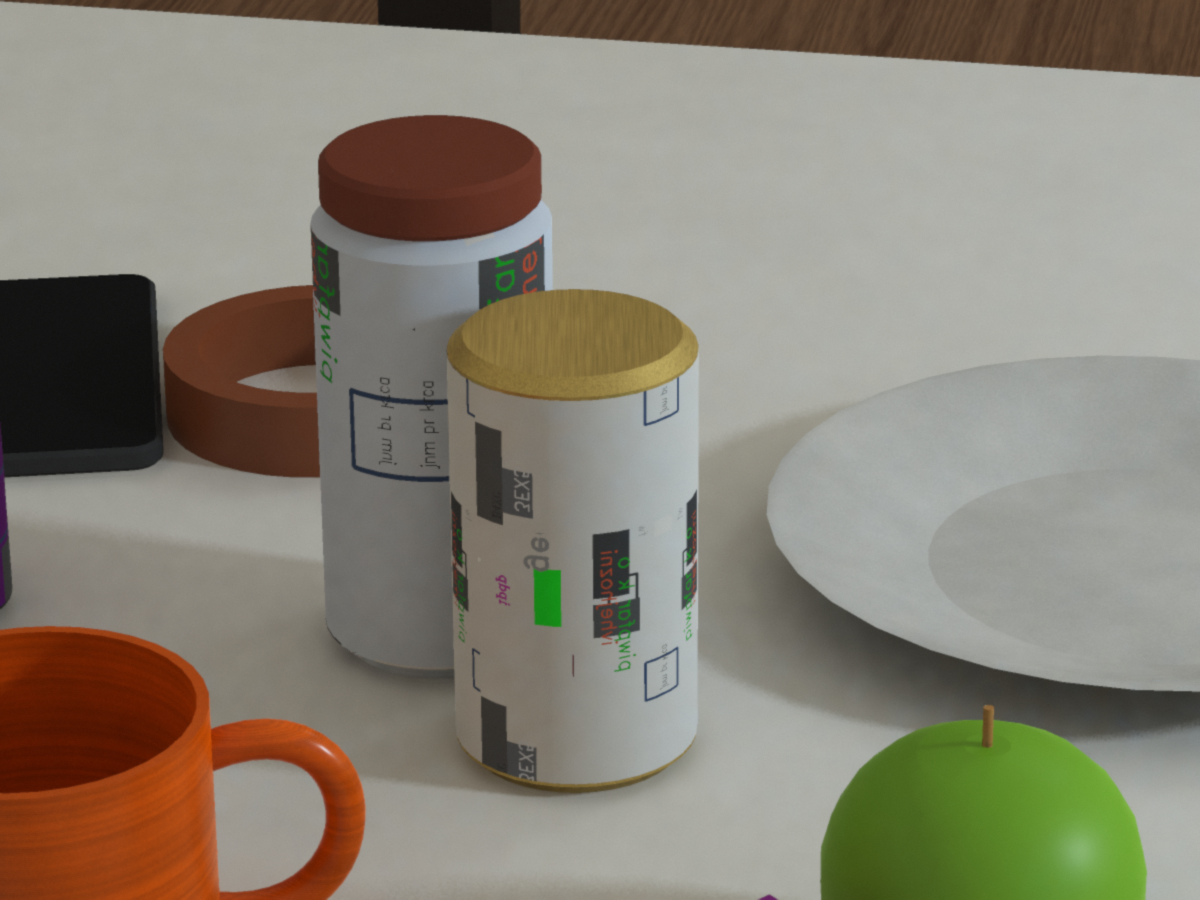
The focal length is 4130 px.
Operator: Find the distance between the jar at 381,353 and the camera. In millimetres, please.
Robot: about 1121 mm
Operator: Find the distance between the can at 574,538 and the camera. In millimetres, please.
Robot: about 1071 mm
Operator: Find the distance between the point at 1133,697 and the camera. In millimetres, please.
Robot: about 1154 mm
Operator: Find the distance between the point at 943,674 and the camera. In millimetres, please.
Robot: about 1167 mm
Operator: Find the distance between the point at 930,412 and the camera. In millimetres, please.
Robot: about 1288 mm
Operator: Find the distance between the point at 68,382 and the camera. In millimetres, please.
Robot: about 1335 mm
